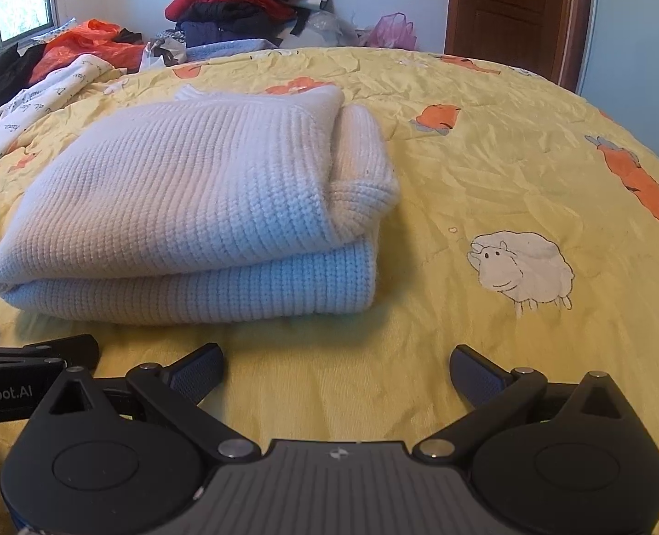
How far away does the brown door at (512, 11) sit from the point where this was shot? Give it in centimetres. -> about 157.7 centimetres
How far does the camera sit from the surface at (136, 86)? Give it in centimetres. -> about 50.3 centimetres
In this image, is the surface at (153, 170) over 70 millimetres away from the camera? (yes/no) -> yes
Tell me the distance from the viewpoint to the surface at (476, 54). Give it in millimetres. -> about 1851 millimetres
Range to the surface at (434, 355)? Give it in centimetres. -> about 14.3 centimetres
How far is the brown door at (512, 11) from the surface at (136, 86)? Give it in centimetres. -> about 237.7 centimetres
